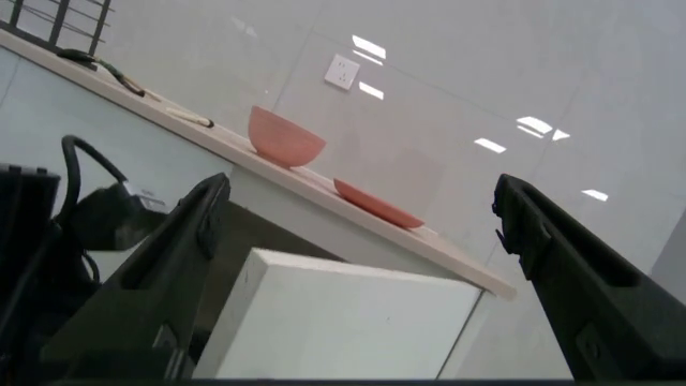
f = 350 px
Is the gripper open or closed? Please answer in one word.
Open
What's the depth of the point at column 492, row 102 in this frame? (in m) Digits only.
1.029
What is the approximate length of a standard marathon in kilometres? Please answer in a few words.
About 42 kilometres
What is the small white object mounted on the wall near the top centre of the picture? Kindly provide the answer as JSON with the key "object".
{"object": "electrical outlet"}
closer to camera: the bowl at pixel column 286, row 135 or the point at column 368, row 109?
bowl at pixel column 286, row 135
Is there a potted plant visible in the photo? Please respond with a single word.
No
